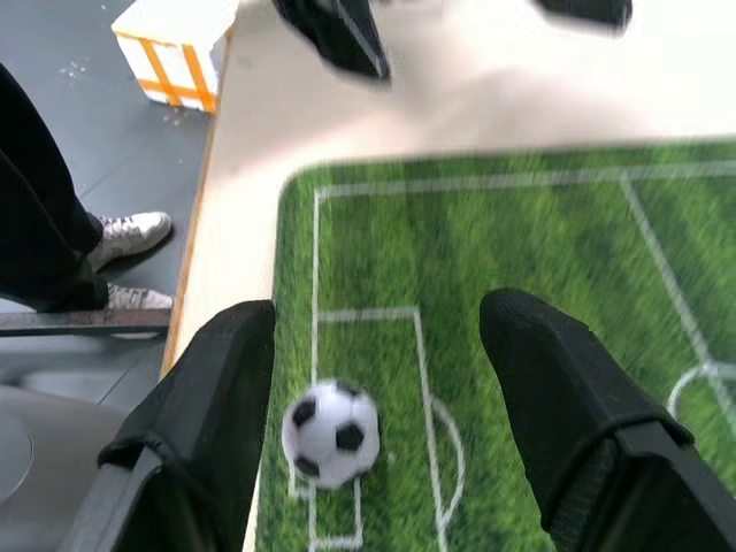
(1) In this photo, does the point at (416, 250) lie less than 71 millimetres from the point the shot was taken from?
Solution: No
(2) Camera-to-point at (704, 136) range (mm)?
Solution: 171
(3) Who's closer to the camera, the point at (375, 110) or the point at (636, 331)?
Solution: point at (636, 331)
(4) What's the range from the camera to the point at (590, 521) (mm)?
Solution: 62
(5) Which one's nearer, the point at (380, 384) or the point at (595, 143)?
Solution: point at (380, 384)
